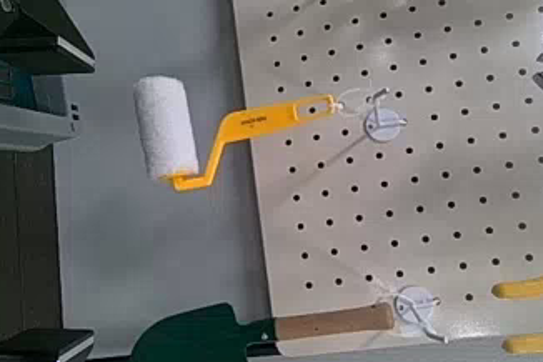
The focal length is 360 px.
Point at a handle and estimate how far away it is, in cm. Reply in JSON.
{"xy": [373, 317], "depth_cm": 26.5}
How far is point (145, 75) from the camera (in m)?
0.438
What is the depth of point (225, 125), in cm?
29.3
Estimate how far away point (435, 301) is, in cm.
33.0
